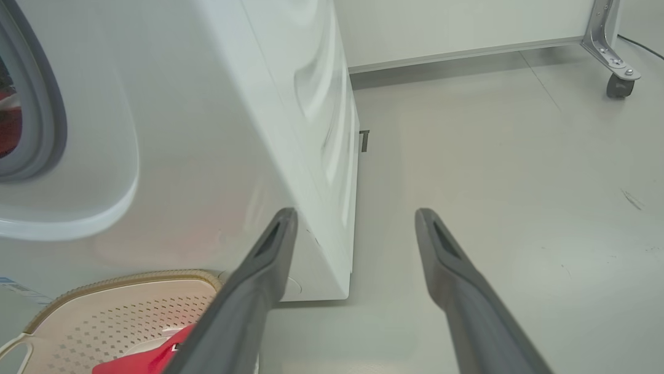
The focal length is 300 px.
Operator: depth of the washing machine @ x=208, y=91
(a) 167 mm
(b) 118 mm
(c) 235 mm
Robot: (a)
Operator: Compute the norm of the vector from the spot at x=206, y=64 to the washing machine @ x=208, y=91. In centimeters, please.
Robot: 1.6 cm
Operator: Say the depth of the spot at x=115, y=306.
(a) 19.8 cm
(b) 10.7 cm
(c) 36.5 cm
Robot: (c)
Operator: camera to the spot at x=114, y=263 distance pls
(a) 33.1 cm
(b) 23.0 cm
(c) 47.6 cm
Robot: (a)
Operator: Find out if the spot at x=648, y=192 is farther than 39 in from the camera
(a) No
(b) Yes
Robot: (a)
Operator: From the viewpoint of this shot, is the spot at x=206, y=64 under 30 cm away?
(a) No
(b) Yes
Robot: (b)
